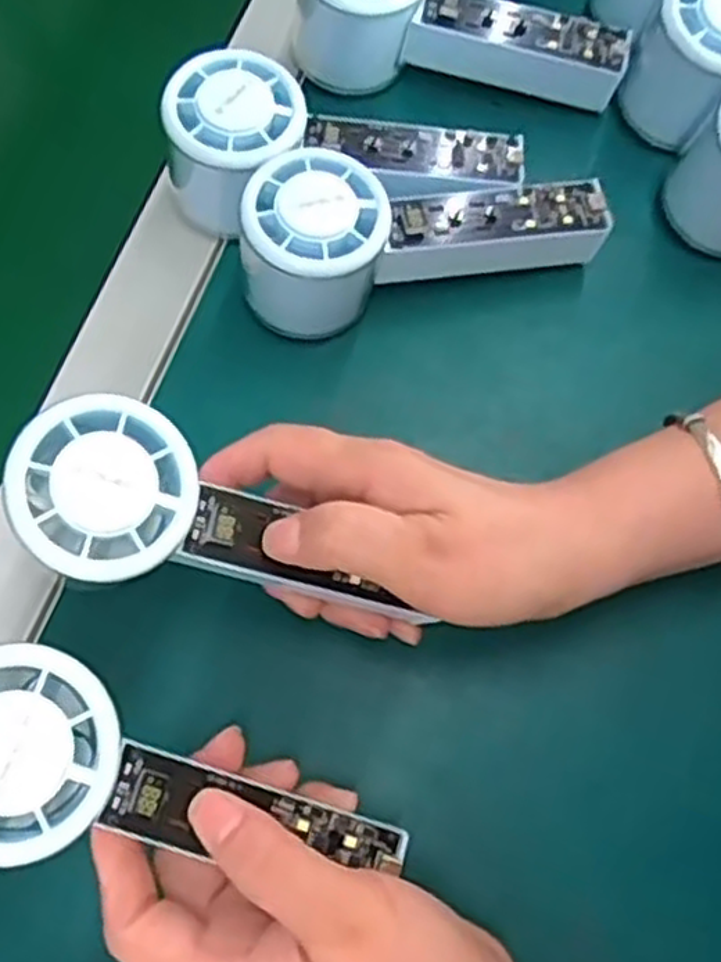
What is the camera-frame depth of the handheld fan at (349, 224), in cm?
38.4
